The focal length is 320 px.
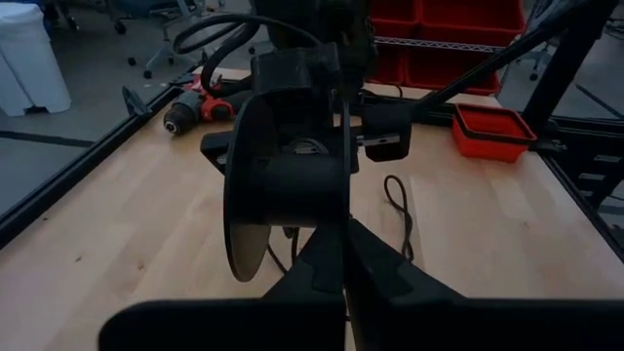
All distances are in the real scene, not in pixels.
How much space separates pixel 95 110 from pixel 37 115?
33.0 cm

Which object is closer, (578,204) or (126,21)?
(578,204)

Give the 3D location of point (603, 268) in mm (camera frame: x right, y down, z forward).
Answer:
(344, 108, 372)

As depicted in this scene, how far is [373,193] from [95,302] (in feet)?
1.150

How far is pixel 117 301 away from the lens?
0.999ft

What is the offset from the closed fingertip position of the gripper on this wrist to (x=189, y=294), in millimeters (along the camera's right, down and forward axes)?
(-135, 98, 206)

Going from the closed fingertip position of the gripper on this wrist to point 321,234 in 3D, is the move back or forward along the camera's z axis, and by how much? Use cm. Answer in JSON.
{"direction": "back", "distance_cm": 2.0}

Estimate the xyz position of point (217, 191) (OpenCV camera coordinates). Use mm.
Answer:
(-134, 19, 441)

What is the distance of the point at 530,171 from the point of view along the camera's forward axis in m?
0.526

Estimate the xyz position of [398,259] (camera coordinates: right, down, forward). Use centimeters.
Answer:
(2.0, 1.9, 7.4)

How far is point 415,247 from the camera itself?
383mm

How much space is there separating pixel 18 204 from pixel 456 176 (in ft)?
1.948

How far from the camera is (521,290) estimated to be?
343 millimetres

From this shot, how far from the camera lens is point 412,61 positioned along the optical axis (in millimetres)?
1920

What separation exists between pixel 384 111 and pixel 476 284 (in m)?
0.227

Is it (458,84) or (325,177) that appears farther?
(458,84)

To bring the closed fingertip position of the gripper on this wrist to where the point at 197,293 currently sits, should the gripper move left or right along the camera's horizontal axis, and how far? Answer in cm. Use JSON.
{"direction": "left", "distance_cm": 12.8}

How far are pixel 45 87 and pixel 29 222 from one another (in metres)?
2.228

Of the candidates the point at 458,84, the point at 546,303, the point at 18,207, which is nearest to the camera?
the point at 546,303

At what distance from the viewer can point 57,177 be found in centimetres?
41.3

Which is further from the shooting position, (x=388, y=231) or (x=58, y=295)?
(x=388, y=231)

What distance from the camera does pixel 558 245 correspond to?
39.8 centimetres

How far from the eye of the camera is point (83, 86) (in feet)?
7.949

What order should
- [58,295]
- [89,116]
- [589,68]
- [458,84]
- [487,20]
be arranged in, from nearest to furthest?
[58,295]
[458,84]
[487,20]
[89,116]
[589,68]

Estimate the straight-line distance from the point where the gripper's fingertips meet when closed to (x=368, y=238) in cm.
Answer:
2.4

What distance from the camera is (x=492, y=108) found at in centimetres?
59.3

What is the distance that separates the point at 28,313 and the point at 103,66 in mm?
3123
